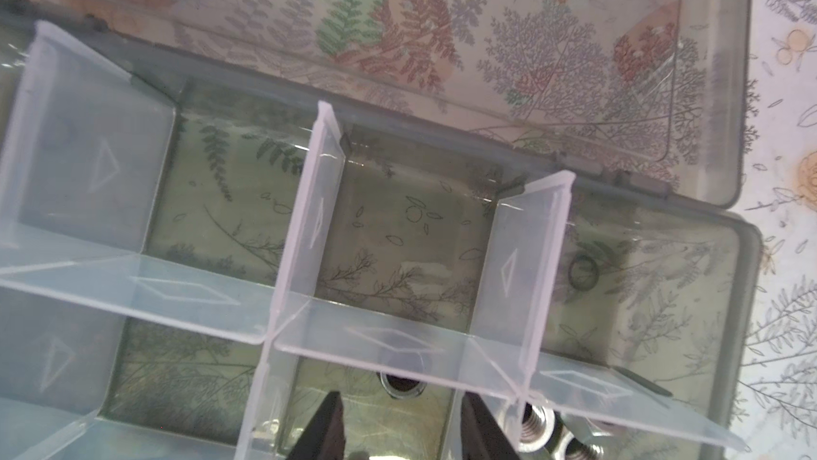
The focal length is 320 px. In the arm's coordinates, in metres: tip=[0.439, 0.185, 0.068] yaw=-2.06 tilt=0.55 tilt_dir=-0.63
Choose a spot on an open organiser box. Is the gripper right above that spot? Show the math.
Open organiser box: pixel (748, 296)
Spot straight below the gripper: (395, 359)
Offset right in the image ~ 0.116 m
Offset up in the image ~ 0.031 m
Image right, in the arm's axes = (cos(yaw), sin(yaw)) = (cos(-2.06), sin(-2.06)) = (-0.470, -0.883)
Image up, in the arm's axes = (-sin(yaw), cos(yaw)) = (0.883, -0.470)
Move = offset right * image right + offset up * image up = 0.116 * (-0.470, -0.883) + 0.031 * (0.883, -0.470) = (-0.027, -0.117) m
New position = tip + move = (0.439, 0.185) + (-0.027, -0.117) = (0.412, 0.068) m
Distance to move = sqrt((-0.027)**2 + (-0.117)**2) = 0.120 m
Lined up (within 0.02 m)? 0.120 >= 0.02, so no
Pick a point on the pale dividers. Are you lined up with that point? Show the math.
Pale dividers: pixel (305, 227)
Spot straight below the gripper: (395, 359)
Offset right in the image ~ -0.029 m
Offset up in the image ~ 0.051 m
Image right, in the arm's axes = (cos(yaw), sin(yaw)) = (cos(-2.06), sin(-2.06)) = (-0.470, -0.883)
Image up, in the arm's axes = (-sin(yaw), cos(yaw)) = (0.883, -0.470)
Move = offset right * image right + offset up * image up = -0.029 * (-0.470, -0.883) + 0.051 * (0.883, -0.470) = (0.059, 0.002) m
New position = tip + move = (0.439, 0.185) + (0.059, 0.002) = (0.498, 0.187) m
Distance to move = sqrt(0.059**2 + 0.002**2) = 0.059 m
Lined up (within 0.02 m)? 0.059 >= 0.02, so no
